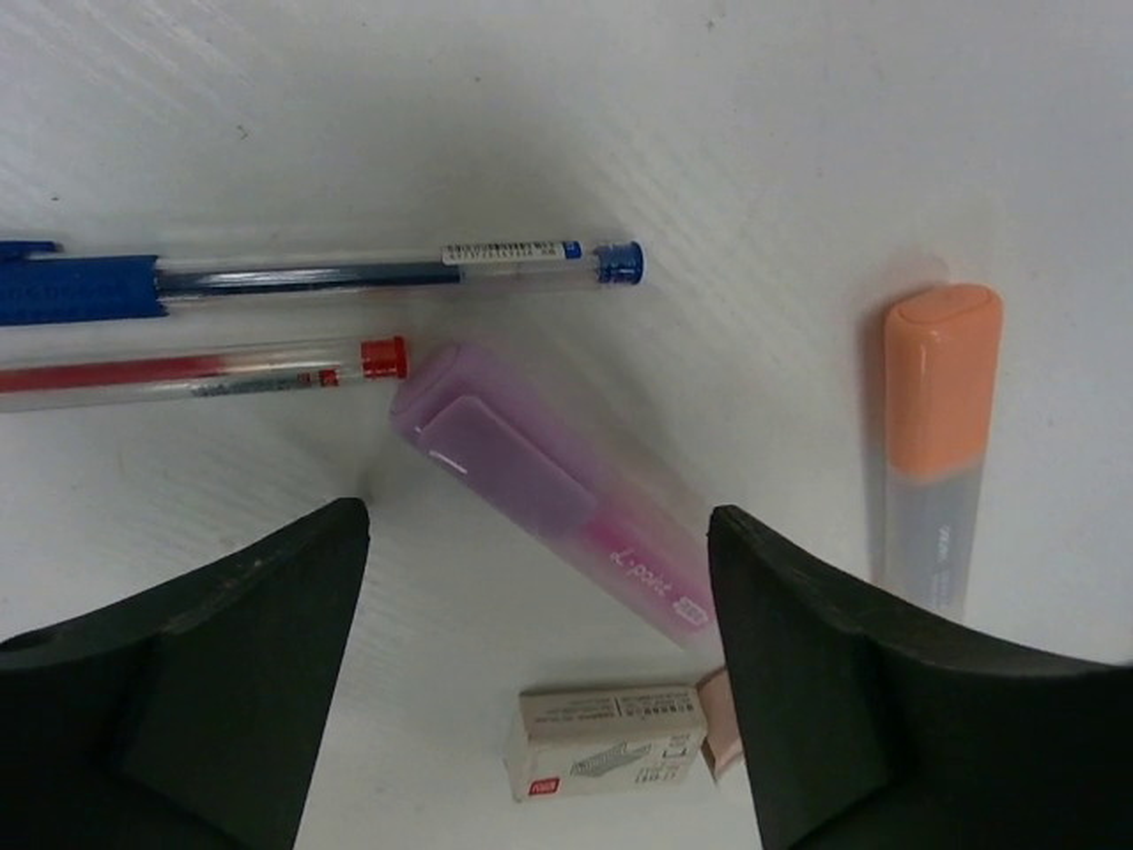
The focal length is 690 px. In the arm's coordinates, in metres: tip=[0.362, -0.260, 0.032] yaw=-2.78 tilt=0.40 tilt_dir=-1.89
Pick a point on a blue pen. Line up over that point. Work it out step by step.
Blue pen: pixel (321, 273)
Spot straight below the gripper: (533, 514)
Gap right in the image ≈ -0.035 m
Gap up in the image ≈ 0.054 m
Image right, in the arm's axes = (cos(yaw), sin(yaw)) = (cos(-2.78), sin(-2.78)) = (-0.935, -0.354)
Image up, in the arm's axes = (-sin(yaw), cos(yaw)) = (0.354, -0.935)
Move = gap right × image right + gap up × image up = -0.035 × (-0.935, -0.354) + 0.054 × (0.354, -0.935) = (0.052, -0.038) m
Target = tip + move = (0.362, -0.260) + (0.052, -0.038) = (0.414, -0.298) m
Distance to move = √(0.052² + (-0.038)²) = 0.064 m
Lined up before the move (within 0.02 m)? 0.064 ≥ 0.02, so no
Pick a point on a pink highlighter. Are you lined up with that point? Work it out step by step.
Pink highlighter: pixel (558, 498)
Spot straight below the gripper: (533, 514)
Gap right in the image ≈ 0.004 m
Gap up in the image ≈ 0.007 m
Image right, in the arm's axes = (cos(yaw), sin(yaw)) = (cos(-2.78), sin(-2.78)) = (-0.935, -0.354)
Image up, in the arm's axes = (-sin(yaw), cos(yaw)) = (0.354, -0.935)
Move = gap right × image right + gap up × image up = 0.004 × (-0.935, -0.354) + 0.007 × (0.354, -0.935) = (-0.001, -0.008) m
Target = tip + move = (0.362, -0.260) + (-0.001, -0.008) = (0.361, -0.268) m
Distance to move = √((-0.001)² + (-0.008)²) = 0.008 m
Lined up (within 0.02 m)? 0.008 < 0.02, so yes
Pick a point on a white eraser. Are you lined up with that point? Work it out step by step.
White eraser: pixel (611, 741)
Spot straight below the gripper: (533, 514)
Gap right in the image ≈ 0.019 m
Gap up in the image ≈ -0.080 m
Image right, in the arm's axes = (cos(yaw), sin(yaw)) = (cos(-2.78), sin(-2.78)) = (-0.935, -0.354)
Image up, in the arm's axes = (-sin(yaw), cos(yaw)) = (0.354, -0.935)
Move = gap right × image right + gap up × image up = 0.019 × (-0.935, -0.354) + (-0.080) × (0.354, -0.935) = (-0.046, 0.068) m
Target = tip + move = (0.362, -0.260) + (-0.046, 0.068) = (0.316, -0.192) m
Distance to move = √((-0.046)² + 0.068²) = 0.082 m
Lined up (within 0.02 m)? 0.082 ≥ 0.02, so no
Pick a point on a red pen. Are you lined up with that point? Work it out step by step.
Red pen: pixel (197, 370)
Spot straight below the gripper: (533, 514)
Gap right in the image ≈ -0.060 m
Gap up in the image ≈ 0.038 m
Image right, in the arm's axes = (cos(yaw), sin(yaw)) = (cos(-2.78), sin(-2.78)) = (-0.935, -0.354)
Image up, in the arm's axes = (-sin(yaw), cos(yaw)) = (0.354, -0.935)
Move = gap right × image right + gap up × image up = -0.060 × (-0.935, -0.354) + 0.038 × (0.354, -0.935) = (0.070, -0.014) m
Target = tip + move = (0.362, -0.260) + (0.070, -0.014) = (0.432, -0.274) m
Distance to move = √(0.070² + (-0.014)²) = 0.071 m
Lined up (within 0.02 m)? 0.071 ≥ 0.02, so no
